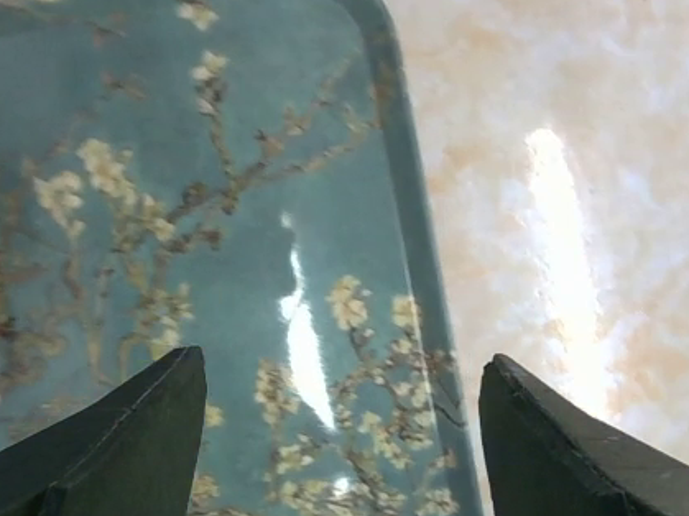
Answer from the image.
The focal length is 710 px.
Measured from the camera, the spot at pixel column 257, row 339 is 33.3 cm away.
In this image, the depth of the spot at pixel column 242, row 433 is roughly 33.7 cm.
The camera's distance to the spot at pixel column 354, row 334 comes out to 34.2 cm.
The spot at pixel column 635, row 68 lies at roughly 35.5 cm from the camera.
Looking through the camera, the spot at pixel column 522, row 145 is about 35.0 cm away.
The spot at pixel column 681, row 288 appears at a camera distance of 37.4 cm.
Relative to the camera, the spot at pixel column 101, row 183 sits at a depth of 31.4 cm.
